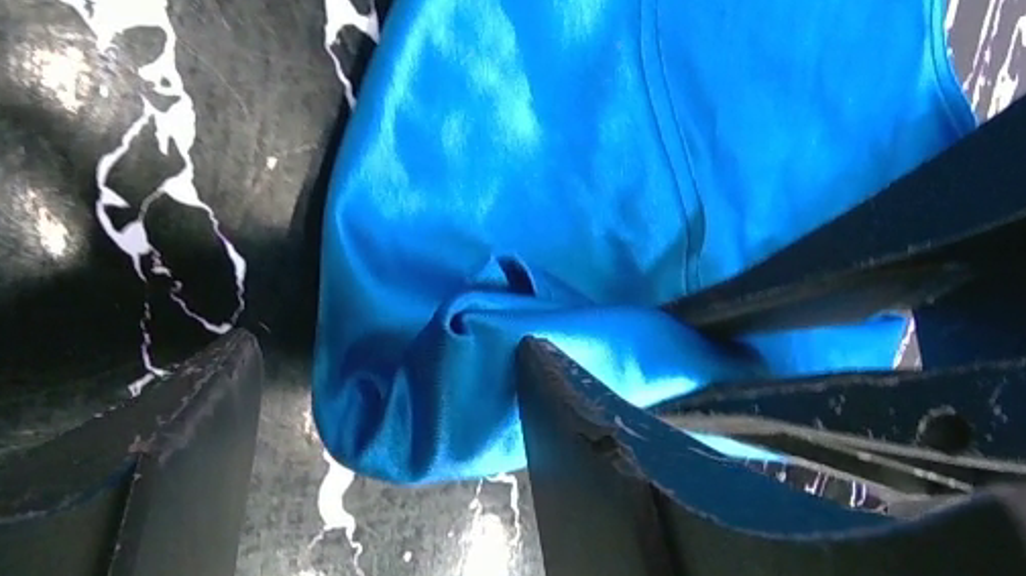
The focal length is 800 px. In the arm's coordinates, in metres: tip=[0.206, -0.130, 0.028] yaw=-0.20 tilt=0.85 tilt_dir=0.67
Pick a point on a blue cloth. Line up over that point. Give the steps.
Blue cloth: at (660, 51)
Where the gripper would land: (383, 349)
Error right in the image ≈ 0.095 m
Error up in the image ≈ 0.056 m
Image right, in the arm's axes = (cos(yaw), sin(yaw)) = (cos(-0.20), sin(-0.20)) = (0.980, -0.199)
Image up, in the arm's axes = (-sin(yaw), cos(yaw)) = (0.199, 0.980)
Move = error right · image right + error up · image up = 0.095 · (0.980, -0.199) + 0.056 · (0.199, 0.980) = (0.104, 0.036) m
Target = tip + move = (0.206, -0.130) + (0.104, 0.036) = (0.310, -0.094) m
Distance to move = √(0.104² + 0.036²) = 0.110 m
Lined up before the move (within 0.02 m)? 0.110 ≥ 0.02, so no
